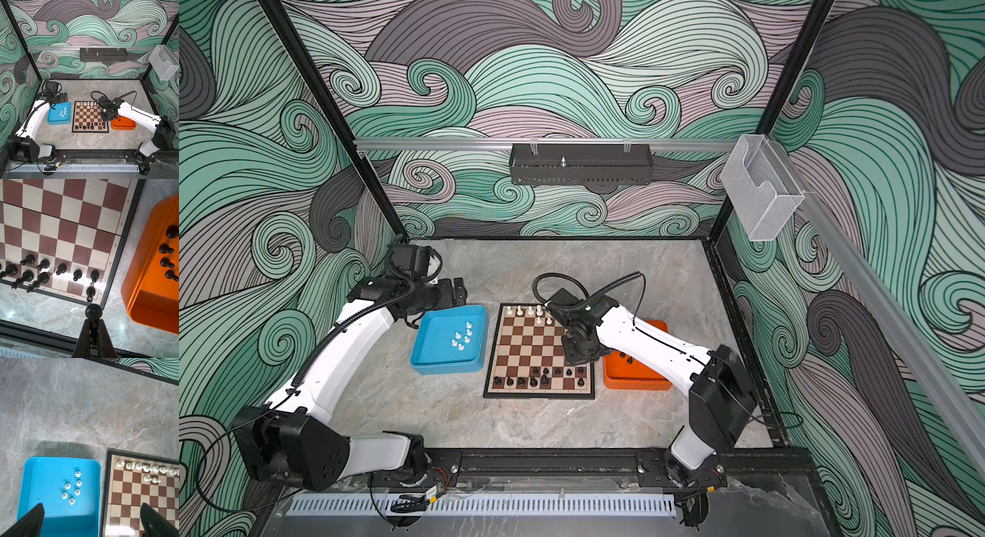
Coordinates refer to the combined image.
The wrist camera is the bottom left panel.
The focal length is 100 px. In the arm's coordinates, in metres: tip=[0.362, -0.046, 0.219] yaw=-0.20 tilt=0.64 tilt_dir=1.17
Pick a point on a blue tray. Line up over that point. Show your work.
Blue tray: pixel (23, 489)
Spot straight below the gripper: (80, 480)
Error right in the image ≈ -0.133 m
Error up in the image ≈ -0.012 m
Image right, in the arm's axes = (cos(yaw), sin(yaw)) = (cos(-0.20), sin(-0.20)) = (0.980, -0.199)
Image up, in the arm's axes = (-sin(yaw), cos(yaw)) = (0.199, 0.980)
Move = error right × image right + error up × image up = -0.133 × (0.980, -0.199) + (-0.012) × (0.199, 0.980) = (-0.133, 0.015) m
Target = tip + move = (0.362, -0.046) + (-0.133, 0.015) = (0.229, -0.031) m
Length of the move = √((-0.133)² + 0.015²) = 0.134 m
Already lined up (within 0.02 m)? 0.134 ≥ 0.02, so no
